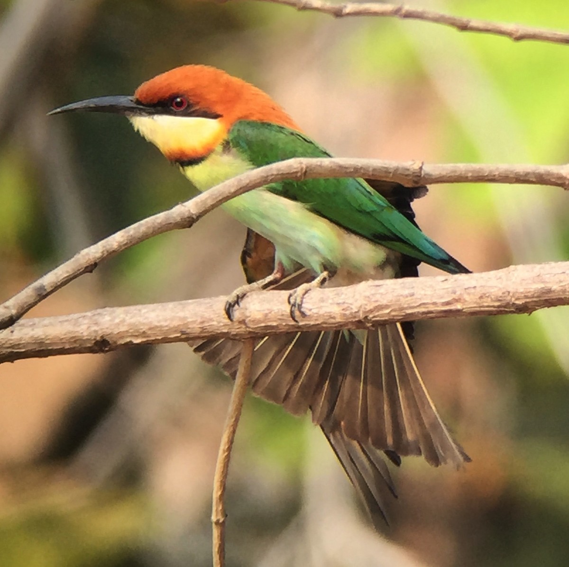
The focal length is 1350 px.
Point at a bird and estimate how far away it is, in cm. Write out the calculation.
Location: (298, 262)
Endpoints: (189, 67), (432, 463)
Apparent size = √((432 − 189)² + (463 − 67)²) = 465 px
Physical size ≈ 14.0 cm
Depth = focal length × physical size ÷ apparent size = 1350 × 14.0 ÷ 465 = 40.6 cm
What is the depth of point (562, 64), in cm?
43.7
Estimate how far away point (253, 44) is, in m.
0.46
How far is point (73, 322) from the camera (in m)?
0.36
